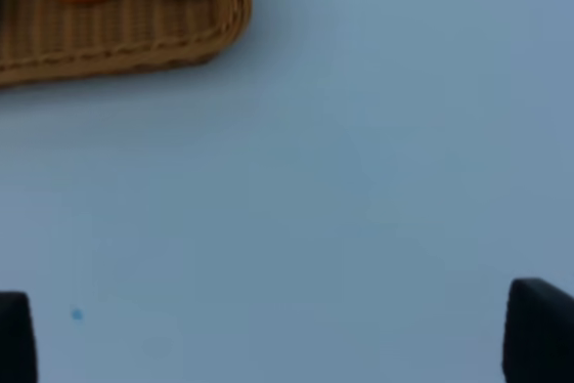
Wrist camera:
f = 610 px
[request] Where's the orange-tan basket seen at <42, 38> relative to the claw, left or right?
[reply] left
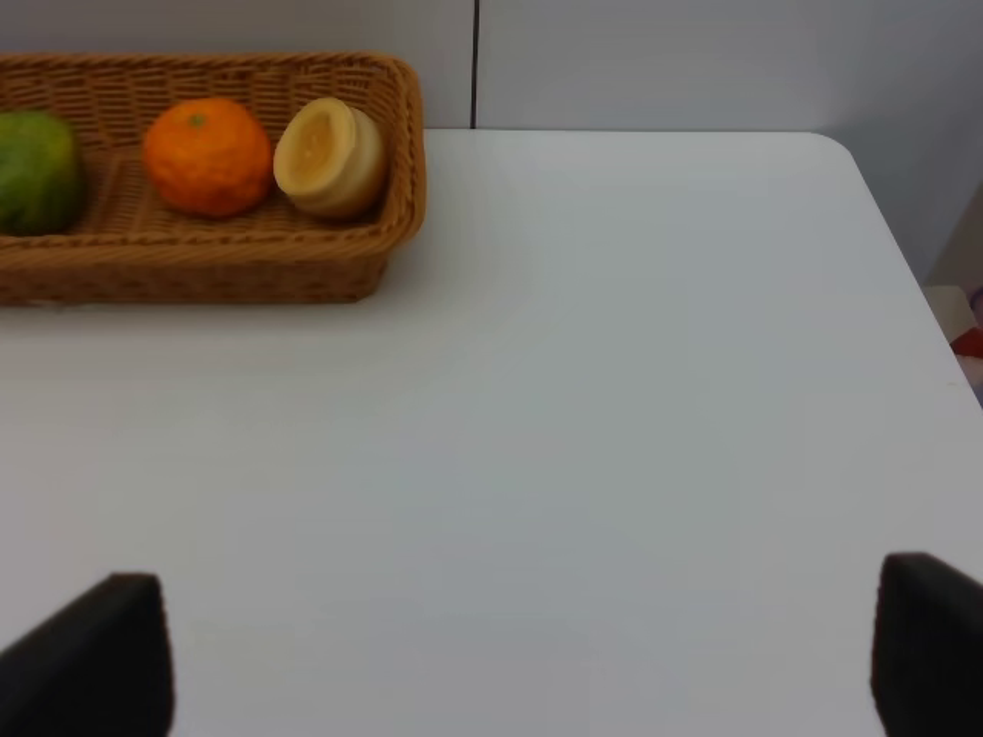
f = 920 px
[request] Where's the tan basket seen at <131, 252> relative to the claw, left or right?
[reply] left
